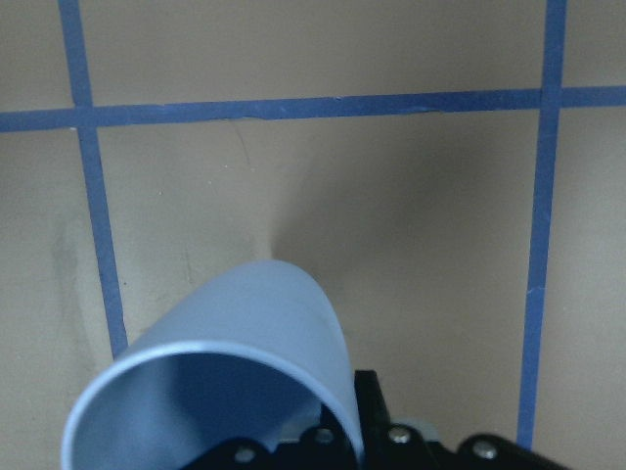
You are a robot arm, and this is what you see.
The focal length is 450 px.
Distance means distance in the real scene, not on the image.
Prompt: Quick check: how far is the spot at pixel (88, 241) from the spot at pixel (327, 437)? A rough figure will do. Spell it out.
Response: Nineteen centimetres.

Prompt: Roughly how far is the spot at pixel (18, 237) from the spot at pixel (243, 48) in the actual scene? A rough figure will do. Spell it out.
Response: Sixteen centimetres.

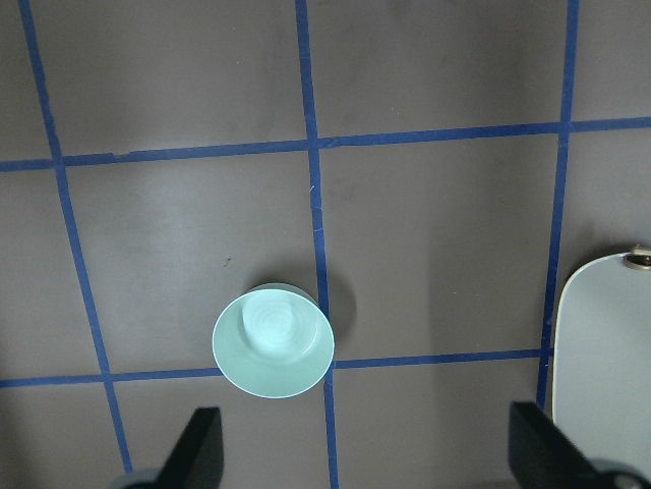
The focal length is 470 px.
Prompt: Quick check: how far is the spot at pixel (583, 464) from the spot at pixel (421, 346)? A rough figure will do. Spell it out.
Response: Forty-one centimetres.

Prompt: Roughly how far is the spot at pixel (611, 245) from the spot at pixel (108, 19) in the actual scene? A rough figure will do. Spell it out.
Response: Fifty-two centimetres.

